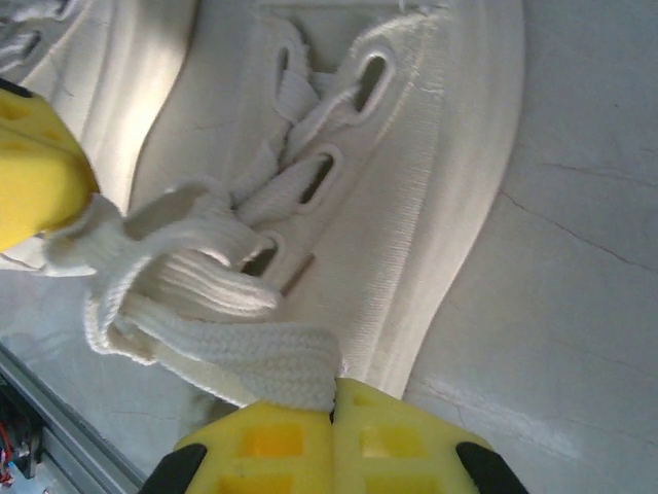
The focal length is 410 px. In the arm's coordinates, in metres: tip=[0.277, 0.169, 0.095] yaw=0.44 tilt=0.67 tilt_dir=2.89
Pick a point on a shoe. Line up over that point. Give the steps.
Shoe: pixel (104, 59)
Spot straight below the gripper: (422, 336)
Gap right in the picture ≈ -0.163 m
Gap up in the picture ≈ 0.129 m
Picture right, in the arm's axes = (cos(yaw), sin(yaw)) = (cos(0.44), sin(0.44)) = (0.905, 0.426)
Picture up, in the arm's axes = (-sin(yaw), cos(yaw)) = (-0.426, 0.905)
Move = gap right × picture right + gap up × picture up = -0.163 × (0.905, 0.426) + 0.129 × (-0.426, 0.905) = (-0.202, 0.047) m
Target = tip + move = (0.277, 0.169) + (-0.202, 0.047) = (0.075, 0.216) m
Distance to move = √((-0.202)² + 0.047²) = 0.207 m
Lined up before moving (within 0.02 m)? 0.207 ≥ 0.02, so no
